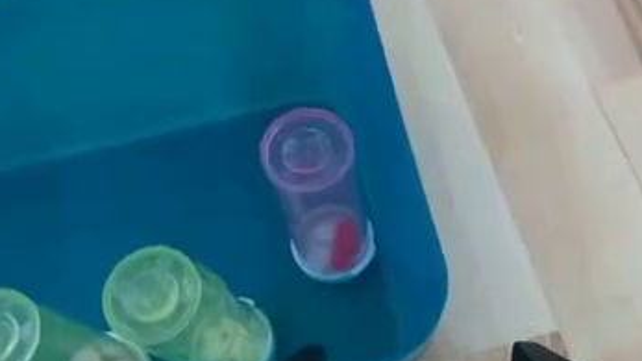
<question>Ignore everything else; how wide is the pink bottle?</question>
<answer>0.8 inches</answer>
